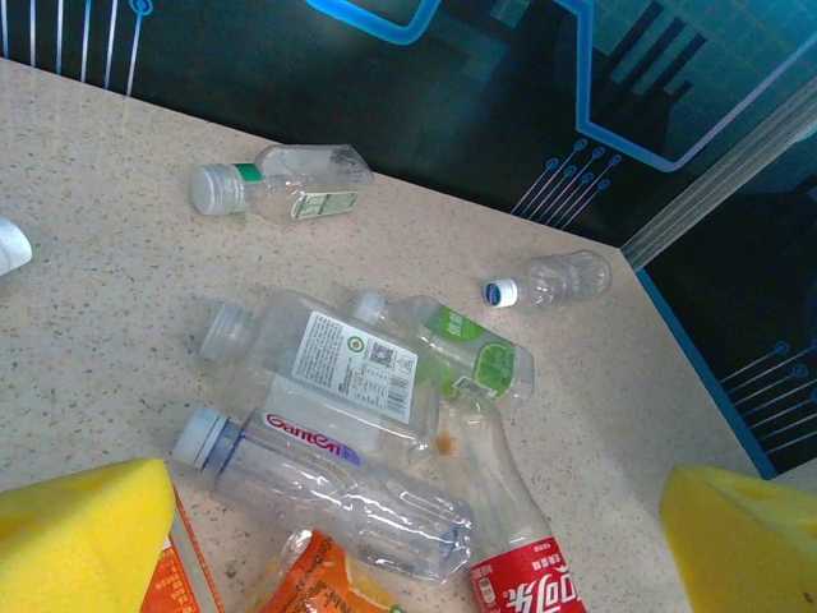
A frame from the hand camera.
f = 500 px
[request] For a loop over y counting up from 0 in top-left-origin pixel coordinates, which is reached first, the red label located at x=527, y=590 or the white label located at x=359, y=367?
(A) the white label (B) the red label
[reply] A
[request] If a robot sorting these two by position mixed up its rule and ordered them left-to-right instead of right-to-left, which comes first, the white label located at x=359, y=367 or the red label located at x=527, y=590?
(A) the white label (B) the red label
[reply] A
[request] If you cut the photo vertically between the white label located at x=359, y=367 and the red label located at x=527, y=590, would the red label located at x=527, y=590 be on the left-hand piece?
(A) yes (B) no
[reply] B
